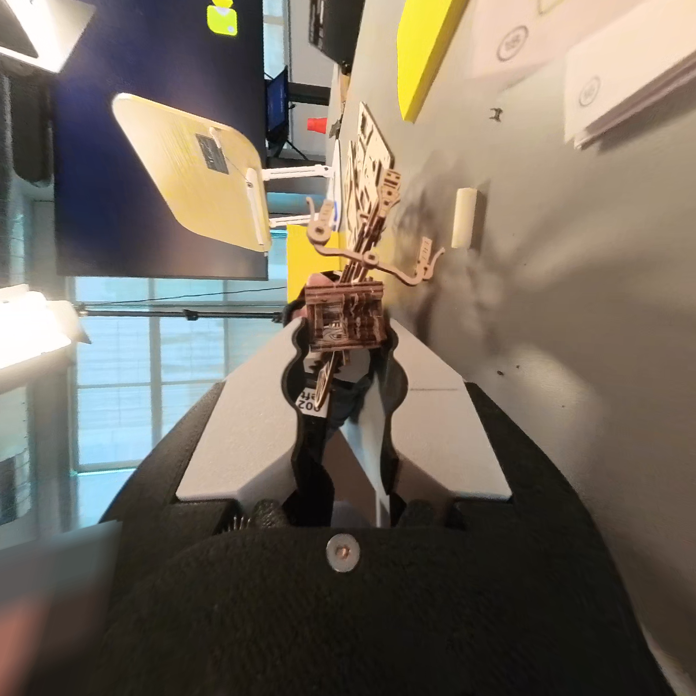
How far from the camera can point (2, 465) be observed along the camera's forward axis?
1.942 metres

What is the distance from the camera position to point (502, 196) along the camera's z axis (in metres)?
0.128

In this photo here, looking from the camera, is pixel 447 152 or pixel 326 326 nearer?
pixel 326 326

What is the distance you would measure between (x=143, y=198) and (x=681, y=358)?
1.891 m

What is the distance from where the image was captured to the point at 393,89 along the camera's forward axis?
25.9 centimetres

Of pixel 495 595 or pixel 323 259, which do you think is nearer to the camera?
pixel 495 595

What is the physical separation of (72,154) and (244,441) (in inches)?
80.30

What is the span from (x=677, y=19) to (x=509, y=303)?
0.081 m

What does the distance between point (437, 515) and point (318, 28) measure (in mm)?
720

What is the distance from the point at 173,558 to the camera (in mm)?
53

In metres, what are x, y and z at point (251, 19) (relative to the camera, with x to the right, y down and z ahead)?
(-0.489, -1.654, 1.480)

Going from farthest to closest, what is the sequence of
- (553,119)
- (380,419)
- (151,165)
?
(151,165) → (380,419) → (553,119)

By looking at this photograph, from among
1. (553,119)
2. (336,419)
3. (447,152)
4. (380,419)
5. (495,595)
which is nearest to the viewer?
(495,595)

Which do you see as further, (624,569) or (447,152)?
(447,152)

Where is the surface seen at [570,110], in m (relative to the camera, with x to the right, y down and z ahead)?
(0.066, -0.071, 0.088)

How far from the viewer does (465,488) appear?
0.064 meters

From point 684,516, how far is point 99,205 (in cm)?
197.6

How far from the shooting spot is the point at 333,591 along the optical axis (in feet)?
0.150

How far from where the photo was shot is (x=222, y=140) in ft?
1.565

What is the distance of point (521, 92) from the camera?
11.7 centimetres

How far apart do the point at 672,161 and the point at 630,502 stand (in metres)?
0.088

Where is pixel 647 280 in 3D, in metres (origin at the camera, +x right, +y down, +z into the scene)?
(0.077, -0.018, 0.077)

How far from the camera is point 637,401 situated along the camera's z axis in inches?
3.14
